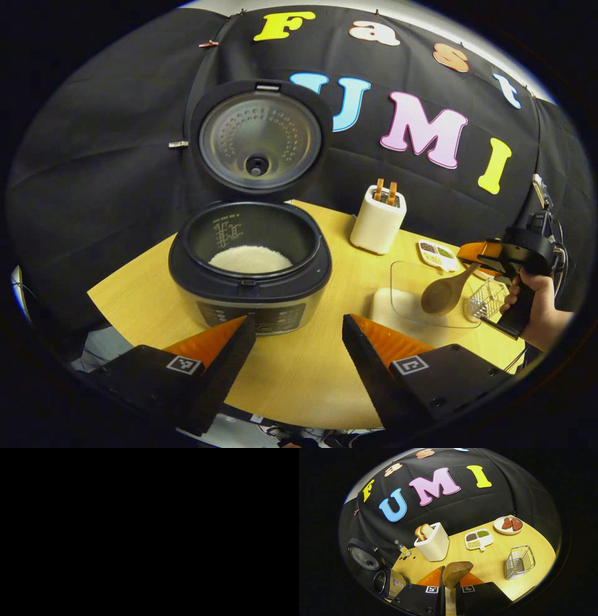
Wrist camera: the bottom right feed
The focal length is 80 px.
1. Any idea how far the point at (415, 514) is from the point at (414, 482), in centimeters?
33.0 cm
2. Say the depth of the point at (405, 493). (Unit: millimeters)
465 mm
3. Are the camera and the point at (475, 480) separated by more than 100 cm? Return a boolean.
false
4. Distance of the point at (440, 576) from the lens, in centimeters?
9.7 cm
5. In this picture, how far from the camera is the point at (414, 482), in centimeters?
42.1 cm
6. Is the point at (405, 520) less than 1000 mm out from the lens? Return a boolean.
true
